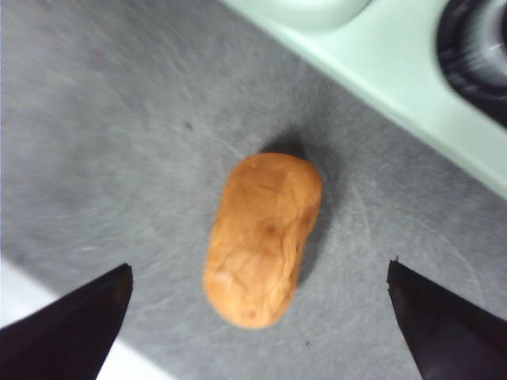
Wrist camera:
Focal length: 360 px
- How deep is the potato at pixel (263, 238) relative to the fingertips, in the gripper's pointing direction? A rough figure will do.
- 4 cm
